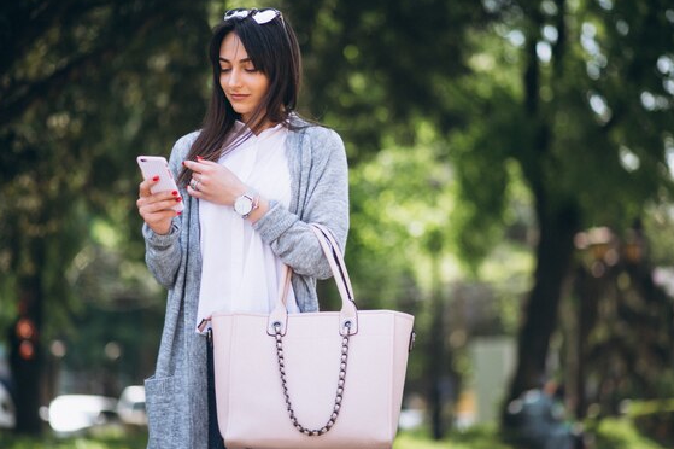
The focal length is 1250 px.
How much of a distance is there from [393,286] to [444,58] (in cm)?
2132

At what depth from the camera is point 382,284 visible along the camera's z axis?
32920 millimetres

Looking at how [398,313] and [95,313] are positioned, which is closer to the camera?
[398,313]

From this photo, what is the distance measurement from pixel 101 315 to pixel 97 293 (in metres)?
15.2

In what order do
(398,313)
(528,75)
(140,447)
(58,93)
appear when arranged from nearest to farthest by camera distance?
(398,313), (58,93), (140,447), (528,75)

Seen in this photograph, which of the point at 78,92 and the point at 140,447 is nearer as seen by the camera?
the point at 78,92

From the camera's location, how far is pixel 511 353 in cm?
3298

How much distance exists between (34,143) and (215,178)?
8.70 metres

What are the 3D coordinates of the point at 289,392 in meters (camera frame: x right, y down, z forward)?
(-0.12, 0.44, 3.25)

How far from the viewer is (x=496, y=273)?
4579cm

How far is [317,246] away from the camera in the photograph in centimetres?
334

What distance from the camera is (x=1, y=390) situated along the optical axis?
22.2 meters

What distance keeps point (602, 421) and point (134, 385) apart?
88.8ft

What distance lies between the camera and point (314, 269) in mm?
3354

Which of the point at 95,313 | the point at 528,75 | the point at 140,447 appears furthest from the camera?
the point at 95,313

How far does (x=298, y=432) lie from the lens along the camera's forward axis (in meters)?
3.24

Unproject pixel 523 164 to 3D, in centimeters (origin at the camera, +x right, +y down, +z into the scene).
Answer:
(291, -93, 1948)

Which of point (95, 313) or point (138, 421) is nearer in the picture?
point (138, 421)

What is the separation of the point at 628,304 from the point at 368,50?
1604cm

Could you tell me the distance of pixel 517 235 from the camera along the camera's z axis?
55.7 m

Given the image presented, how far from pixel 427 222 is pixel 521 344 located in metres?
3.58

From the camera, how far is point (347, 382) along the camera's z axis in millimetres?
3232

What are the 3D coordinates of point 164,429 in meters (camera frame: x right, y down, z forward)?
(-0.47, 0.55, 3.39)
